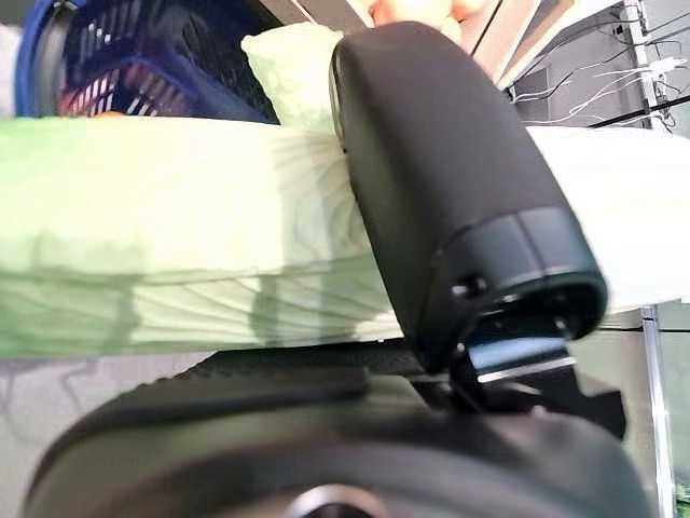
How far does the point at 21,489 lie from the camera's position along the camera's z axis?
40.1 cm

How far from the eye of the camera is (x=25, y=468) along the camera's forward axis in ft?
1.331

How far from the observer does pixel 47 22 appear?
304 millimetres

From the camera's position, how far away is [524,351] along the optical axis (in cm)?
5.9

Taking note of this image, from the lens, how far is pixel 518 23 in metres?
0.409

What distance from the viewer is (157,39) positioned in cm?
39.0

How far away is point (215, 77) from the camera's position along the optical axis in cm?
43.8
